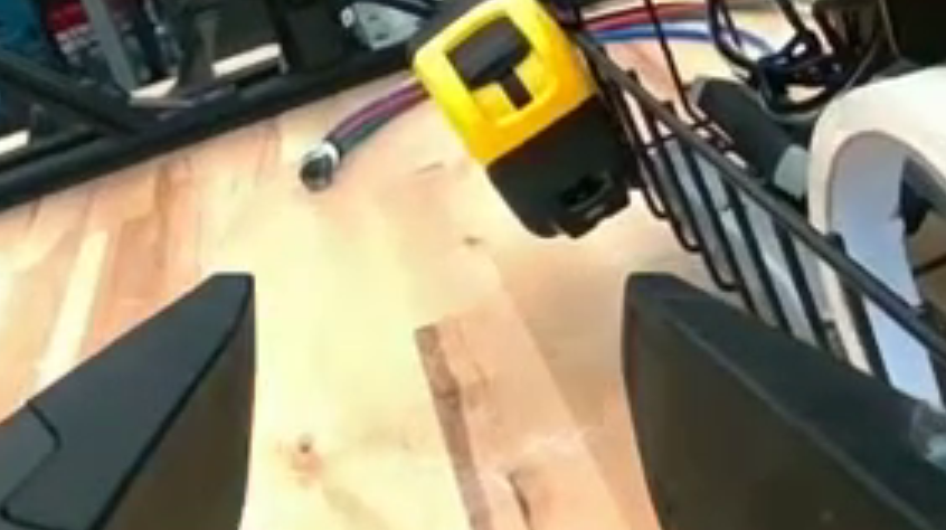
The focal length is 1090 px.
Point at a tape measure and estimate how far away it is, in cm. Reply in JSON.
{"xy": [494, 62], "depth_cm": 36.1}
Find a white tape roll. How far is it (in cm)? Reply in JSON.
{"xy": [934, 119], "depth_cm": 21.0}
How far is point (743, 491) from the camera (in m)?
0.081
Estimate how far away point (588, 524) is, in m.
0.322
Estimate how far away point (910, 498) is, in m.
0.063
